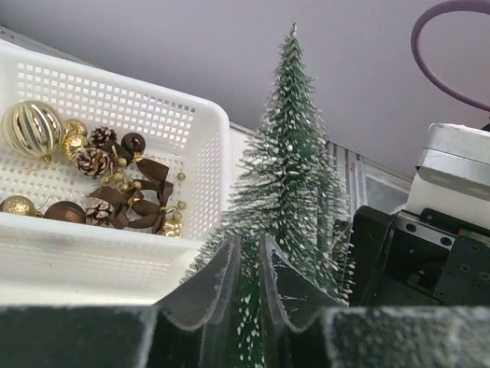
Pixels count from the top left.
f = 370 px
Q: Left or right: which way does the tree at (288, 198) travel to reach the ribbed gold ornament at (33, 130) in this shot?
A: Left.
Q: Along the camera's depth axis, is the tree closer or farther than the brown bauble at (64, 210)?
A: Closer.
Q: Pretend the robot grabs the basket at (14, 252) and brings it to the tree. Does the gripper carry it left or right in the frame?
A: Right.
Q: From the camera's viewpoint, does the basket at (14, 252) sit closer or farther than the tree?
A: Farther.
